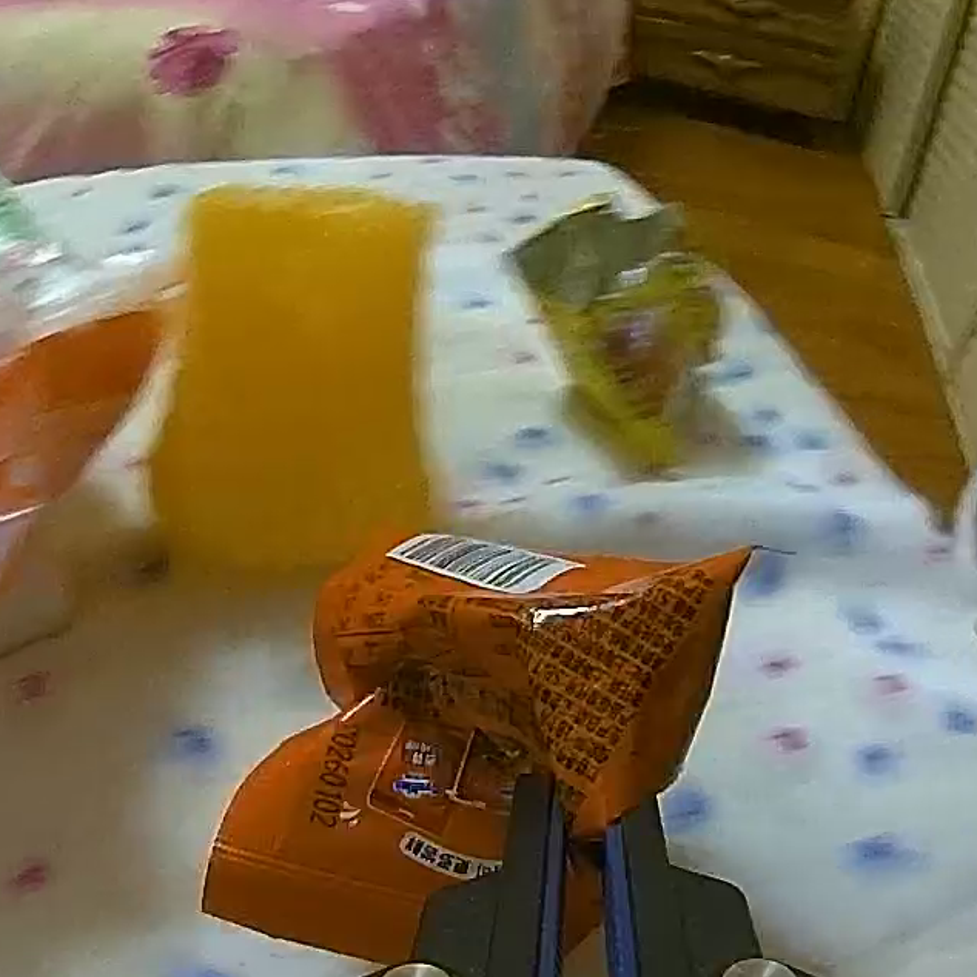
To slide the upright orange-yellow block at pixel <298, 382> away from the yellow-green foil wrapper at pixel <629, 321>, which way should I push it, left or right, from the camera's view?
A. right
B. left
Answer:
B. left
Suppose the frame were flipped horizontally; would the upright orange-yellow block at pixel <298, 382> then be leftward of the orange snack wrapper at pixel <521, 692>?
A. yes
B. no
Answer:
B. no
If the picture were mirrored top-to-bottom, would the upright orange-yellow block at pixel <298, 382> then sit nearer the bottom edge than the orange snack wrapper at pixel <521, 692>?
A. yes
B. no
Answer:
A. yes
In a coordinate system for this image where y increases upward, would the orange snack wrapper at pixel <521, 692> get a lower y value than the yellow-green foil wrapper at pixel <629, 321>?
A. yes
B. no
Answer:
A. yes
